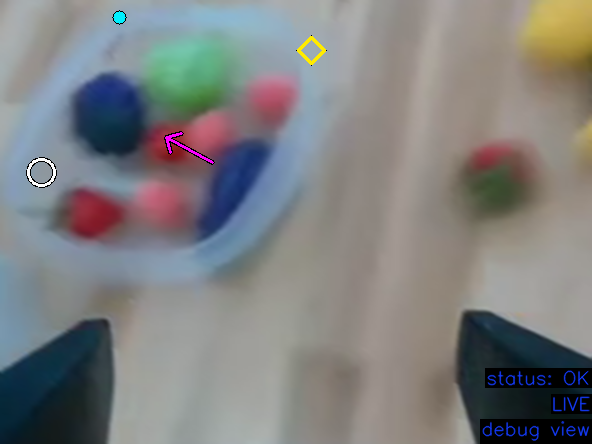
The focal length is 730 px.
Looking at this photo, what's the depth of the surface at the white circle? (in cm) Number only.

41.7

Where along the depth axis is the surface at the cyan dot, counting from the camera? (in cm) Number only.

50.9

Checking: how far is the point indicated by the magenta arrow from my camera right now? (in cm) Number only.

41.1

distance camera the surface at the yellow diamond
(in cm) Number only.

45.5

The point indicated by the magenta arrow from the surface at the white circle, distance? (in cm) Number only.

7.9

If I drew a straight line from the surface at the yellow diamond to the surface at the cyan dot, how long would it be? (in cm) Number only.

15.2

